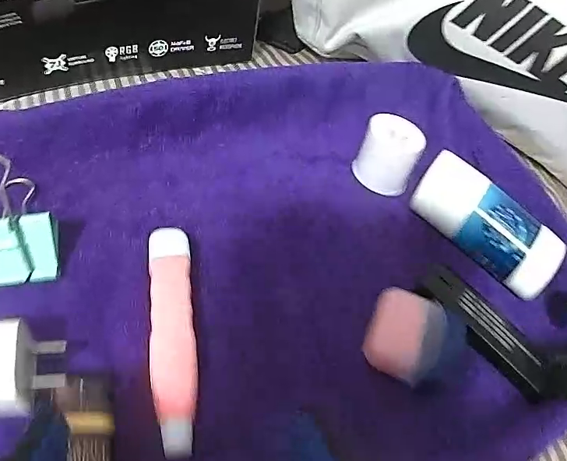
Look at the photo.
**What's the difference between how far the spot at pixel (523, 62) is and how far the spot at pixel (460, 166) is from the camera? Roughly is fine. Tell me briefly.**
It's 3 centimeters farther away.

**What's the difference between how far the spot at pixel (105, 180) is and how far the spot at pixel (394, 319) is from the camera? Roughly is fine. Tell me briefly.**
It's 3 centimeters farther away.

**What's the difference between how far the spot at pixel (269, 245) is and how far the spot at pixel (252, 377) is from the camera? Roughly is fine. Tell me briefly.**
It's 4 centimeters farther away.

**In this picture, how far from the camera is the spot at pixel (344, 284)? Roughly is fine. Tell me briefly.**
The camera is 20 centimeters from the spot at pixel (344, 284).

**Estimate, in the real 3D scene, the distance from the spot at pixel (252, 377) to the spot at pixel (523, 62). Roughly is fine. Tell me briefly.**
Just about 24 centimeters.

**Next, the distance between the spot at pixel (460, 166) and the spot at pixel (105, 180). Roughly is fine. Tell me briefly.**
17 centimeters

